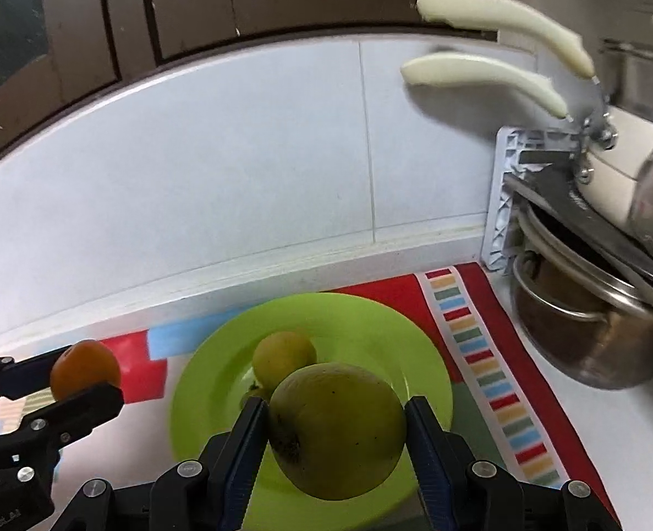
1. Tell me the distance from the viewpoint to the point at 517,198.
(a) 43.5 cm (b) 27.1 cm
b
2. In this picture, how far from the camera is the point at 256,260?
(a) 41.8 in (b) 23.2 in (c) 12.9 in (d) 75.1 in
c
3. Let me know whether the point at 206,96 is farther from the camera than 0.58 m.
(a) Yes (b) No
b
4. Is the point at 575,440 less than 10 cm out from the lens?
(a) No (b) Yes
a
